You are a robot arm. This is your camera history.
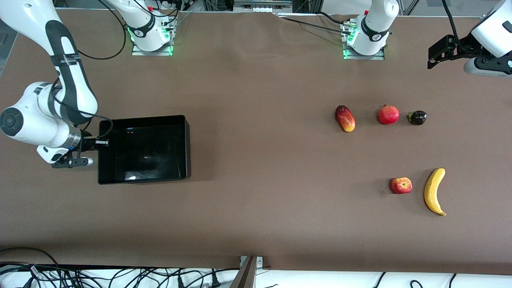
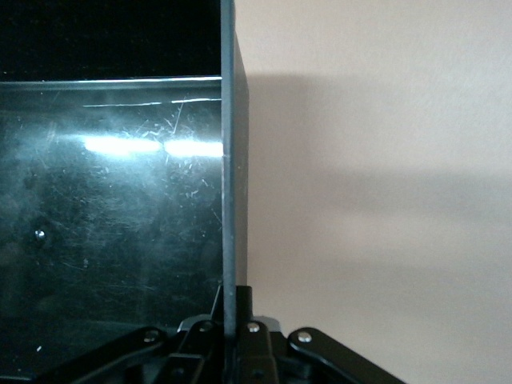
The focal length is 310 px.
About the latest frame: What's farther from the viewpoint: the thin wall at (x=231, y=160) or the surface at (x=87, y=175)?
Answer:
the surface at (x=87, y=175)
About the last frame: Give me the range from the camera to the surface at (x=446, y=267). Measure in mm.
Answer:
roughly 234 mm
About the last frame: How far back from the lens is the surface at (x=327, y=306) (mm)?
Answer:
roughly 250 mm
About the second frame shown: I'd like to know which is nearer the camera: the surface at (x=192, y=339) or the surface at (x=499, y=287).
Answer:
the surface at (x=192, y=339)
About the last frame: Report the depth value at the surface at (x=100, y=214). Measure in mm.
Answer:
roughly 230 mm
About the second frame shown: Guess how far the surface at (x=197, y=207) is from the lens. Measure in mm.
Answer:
roughly 222 mm
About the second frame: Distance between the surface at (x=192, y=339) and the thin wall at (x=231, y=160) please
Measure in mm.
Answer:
roughly 66 mm
